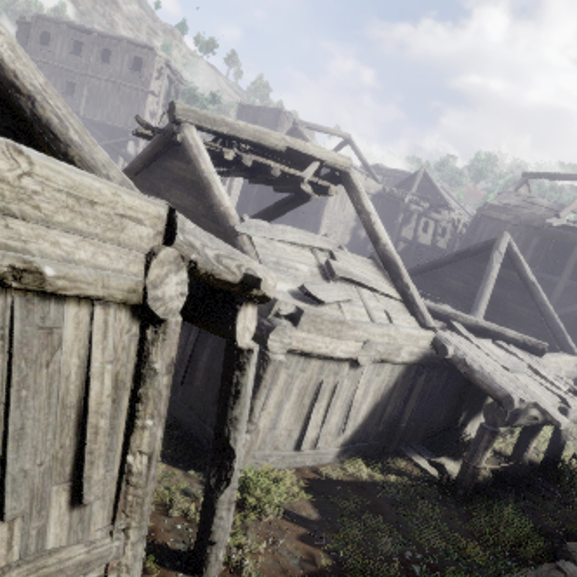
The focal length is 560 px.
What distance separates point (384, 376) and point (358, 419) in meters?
1.15

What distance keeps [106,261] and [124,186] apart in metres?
0.82

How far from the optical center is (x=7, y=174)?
3.35 meters

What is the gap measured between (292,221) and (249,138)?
1070 inches

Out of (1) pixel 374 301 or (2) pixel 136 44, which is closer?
(1) pixel 374 301

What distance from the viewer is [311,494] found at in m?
10.3

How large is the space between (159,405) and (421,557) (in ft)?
21.2

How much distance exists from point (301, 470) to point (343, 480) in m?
0.92

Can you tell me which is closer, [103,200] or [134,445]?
[103,200]

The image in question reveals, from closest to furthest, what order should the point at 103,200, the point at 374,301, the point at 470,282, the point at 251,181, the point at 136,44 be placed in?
the point at 103,200
the point at 374,301
the point at 251,181
the point at 470,282
the point at 136,44

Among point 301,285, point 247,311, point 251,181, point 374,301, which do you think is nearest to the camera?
point 247,311

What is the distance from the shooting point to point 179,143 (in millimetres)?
12477

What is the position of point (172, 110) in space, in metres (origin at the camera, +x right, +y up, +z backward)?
(-2.46, 3.63, -12.62)

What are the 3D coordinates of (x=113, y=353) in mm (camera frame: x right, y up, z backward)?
(-1415, -546, -4458)

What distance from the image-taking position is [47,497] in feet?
13.3

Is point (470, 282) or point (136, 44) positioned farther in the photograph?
point (136, 44)

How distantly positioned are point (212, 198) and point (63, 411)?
8046 millimetres

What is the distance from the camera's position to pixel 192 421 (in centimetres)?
1093

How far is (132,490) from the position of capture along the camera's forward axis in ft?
16.4

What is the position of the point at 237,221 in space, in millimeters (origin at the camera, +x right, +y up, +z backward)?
(-1016, 1221, -11324)

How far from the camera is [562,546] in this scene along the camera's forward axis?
1025 cm

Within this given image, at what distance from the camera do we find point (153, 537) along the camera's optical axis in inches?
306

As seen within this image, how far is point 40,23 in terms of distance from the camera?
43.2m
